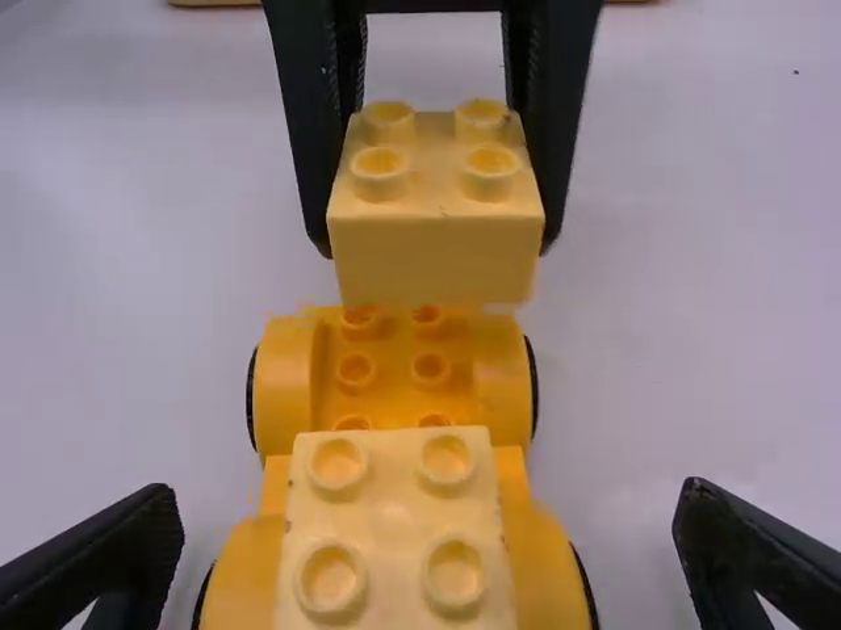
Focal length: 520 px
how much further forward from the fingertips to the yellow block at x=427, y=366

About 2.7 cm, forward only.

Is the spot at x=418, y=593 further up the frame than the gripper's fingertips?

No.

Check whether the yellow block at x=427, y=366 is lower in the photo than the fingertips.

No.

